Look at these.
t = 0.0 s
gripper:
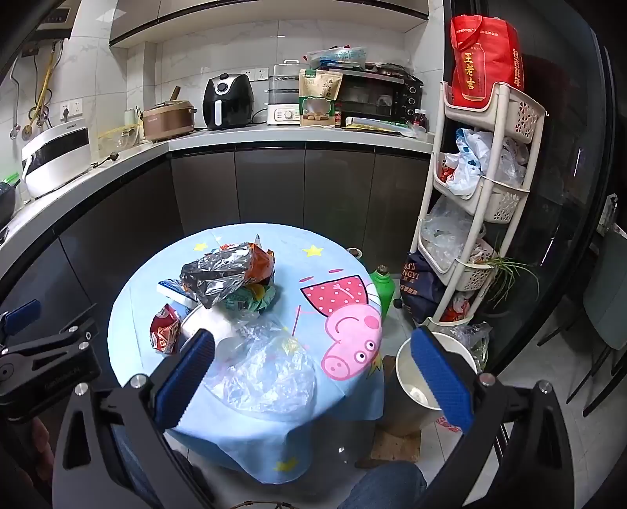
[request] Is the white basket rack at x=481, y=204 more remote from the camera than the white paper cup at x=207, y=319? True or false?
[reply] true
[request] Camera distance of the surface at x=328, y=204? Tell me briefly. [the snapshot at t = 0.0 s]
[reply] I'd estimate 42.8 inches.
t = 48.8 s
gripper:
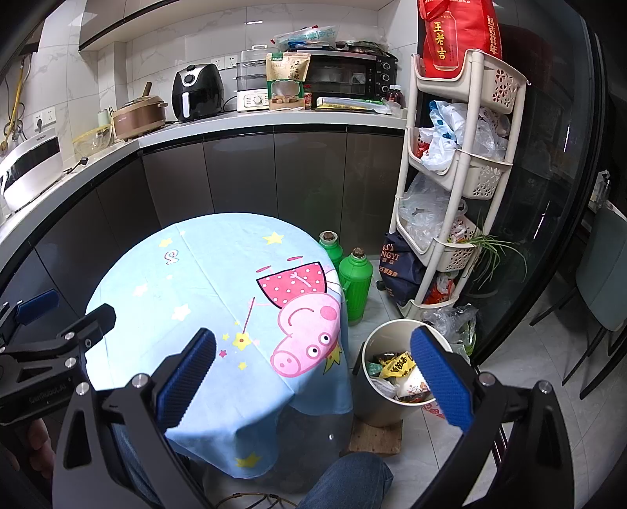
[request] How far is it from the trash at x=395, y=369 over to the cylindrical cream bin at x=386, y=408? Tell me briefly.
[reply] Just about 3.4 inches.
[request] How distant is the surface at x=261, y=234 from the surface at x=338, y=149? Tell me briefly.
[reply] It's about 24.0 inches.
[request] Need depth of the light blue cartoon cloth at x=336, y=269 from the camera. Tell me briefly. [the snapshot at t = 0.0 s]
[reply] About 20.5 inches.
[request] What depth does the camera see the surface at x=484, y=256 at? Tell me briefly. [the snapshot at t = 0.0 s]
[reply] Somewhere near 29.6 inches.
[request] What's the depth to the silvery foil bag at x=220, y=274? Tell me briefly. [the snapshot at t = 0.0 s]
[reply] I'd say 11.9 inches.
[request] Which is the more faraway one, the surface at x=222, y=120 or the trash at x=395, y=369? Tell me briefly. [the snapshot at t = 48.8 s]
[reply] The more distant is the surface at x=222, y=120.
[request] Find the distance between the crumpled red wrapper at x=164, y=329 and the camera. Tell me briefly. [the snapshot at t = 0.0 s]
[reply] Depth: 13.0 inches.
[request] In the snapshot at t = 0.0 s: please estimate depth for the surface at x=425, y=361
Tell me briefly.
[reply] Its depth is about 3.6 inches.
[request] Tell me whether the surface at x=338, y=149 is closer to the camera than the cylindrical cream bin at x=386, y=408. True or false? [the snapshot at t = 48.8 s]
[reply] false
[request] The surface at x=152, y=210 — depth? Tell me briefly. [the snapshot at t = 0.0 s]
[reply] Estimated at 32.1 inches.
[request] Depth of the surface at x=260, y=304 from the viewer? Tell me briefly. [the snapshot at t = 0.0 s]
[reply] About 15.2 inches from the camera.
